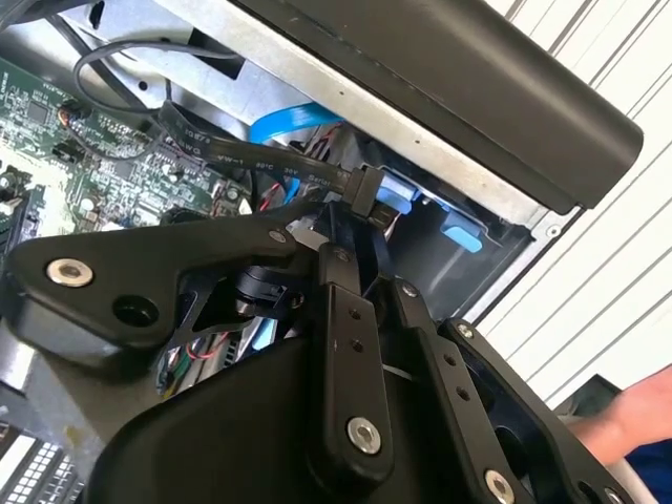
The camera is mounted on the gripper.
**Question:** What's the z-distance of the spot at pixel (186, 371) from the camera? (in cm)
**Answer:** 30 cm

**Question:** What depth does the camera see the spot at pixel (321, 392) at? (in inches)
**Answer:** 3 in

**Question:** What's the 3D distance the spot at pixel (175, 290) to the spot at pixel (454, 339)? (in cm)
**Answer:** 8 cm

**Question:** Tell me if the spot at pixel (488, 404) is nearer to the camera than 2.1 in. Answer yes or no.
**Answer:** No

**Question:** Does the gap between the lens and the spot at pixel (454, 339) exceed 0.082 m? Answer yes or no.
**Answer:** Yes

